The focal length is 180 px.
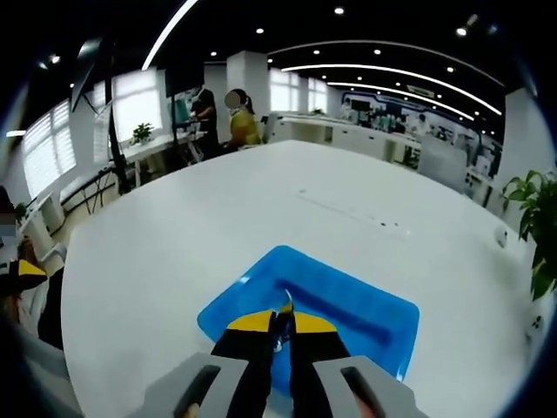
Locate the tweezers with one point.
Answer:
(284, 307)

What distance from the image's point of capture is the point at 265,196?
413 mm

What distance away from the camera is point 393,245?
27.7 centimetres

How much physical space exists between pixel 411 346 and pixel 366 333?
0.064m

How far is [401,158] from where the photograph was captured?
11.255 feet

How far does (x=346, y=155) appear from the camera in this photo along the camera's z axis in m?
0.756

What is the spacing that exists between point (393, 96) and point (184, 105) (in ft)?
18.984

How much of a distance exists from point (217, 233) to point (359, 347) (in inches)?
10.57

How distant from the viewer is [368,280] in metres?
0.220

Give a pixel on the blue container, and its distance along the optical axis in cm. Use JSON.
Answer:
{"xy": [352, 297], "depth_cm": 16.6}

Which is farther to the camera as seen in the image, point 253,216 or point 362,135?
point 362,135

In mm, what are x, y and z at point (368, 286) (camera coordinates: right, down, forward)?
(83, 60, 152)

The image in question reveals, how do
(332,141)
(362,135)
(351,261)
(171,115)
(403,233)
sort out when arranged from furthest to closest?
(332,141), (362,135), (171,115), (403,233), (351,261)

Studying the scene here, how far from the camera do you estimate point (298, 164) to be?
610 mm

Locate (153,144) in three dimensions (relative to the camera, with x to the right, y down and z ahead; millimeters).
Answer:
(-1501, -921, 1644)

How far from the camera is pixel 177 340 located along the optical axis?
0.483 ft

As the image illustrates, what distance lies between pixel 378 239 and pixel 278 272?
0.636ft

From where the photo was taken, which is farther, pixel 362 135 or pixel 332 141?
pixel 332 141

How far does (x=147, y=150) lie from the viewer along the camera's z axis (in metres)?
1.404
